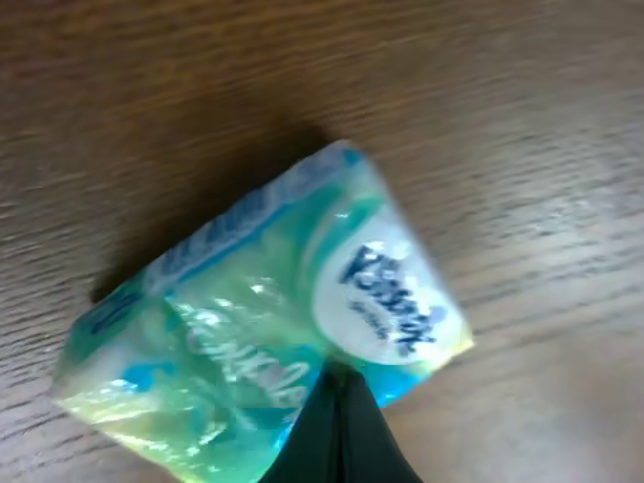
### What's the z-distance of point (332, 364) from the camera in cm? Just the number.
8.5

### Which is the closer of the two, point (624, 180) or the pack at pixel (262, 315)?
pack at pixel (262, 315)

### Determine the distance from the pack at pixel (262, 315) to point (616, 344). (in cm) Just the number.
12.6

### What is the distance between the camera and point (99, 368) in cm? Just the number.
8.2

### How far from the camera would you say point (85, 338) is in cm? Just the number.
9.0

### What is the direct line distance between point (99, 368) and point (615, 149) in cm? Just the number.
12.9

